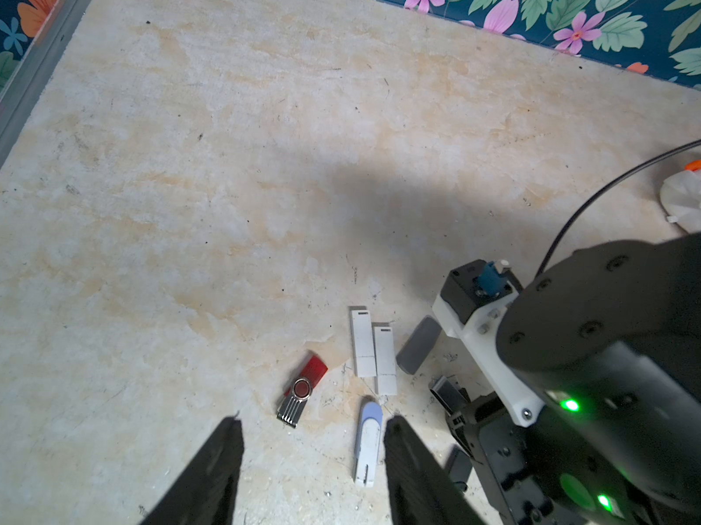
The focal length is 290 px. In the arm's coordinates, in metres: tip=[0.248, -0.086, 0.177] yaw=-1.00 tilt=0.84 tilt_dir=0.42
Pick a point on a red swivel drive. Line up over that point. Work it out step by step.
Red swivel drive: at (303, 391)
Going straight down, the gripper lands at: (289, 399)
Gap right in the image: about 0.011 m
Gap up in the image: about 0.006 m
Image right, in the arm's axes = (cos(yaw), sin(yaw)) = (cos(-1.00), sin(-1.00)) = (0.540, -0.841)
Image up, in the arm's axes = (-sin(yaw), cos(yaw)) = (0.841, 0.540)
Move = gap right * image right + gap up * image up = 0.011 * (0.540, -0.841) + 0.006 * (0.841, 0.540) = (0.011, -0.006) m
Target = tip + move = (0.248, -0.086) + (0.011, -0.006) = (0.259, -0.092) m
Length of the move = sqrt(0.011^2 + (-0.006)^2) = 0.013 m
Lined up already (within 0.02 m)? 0.013 < 0.02, so yes
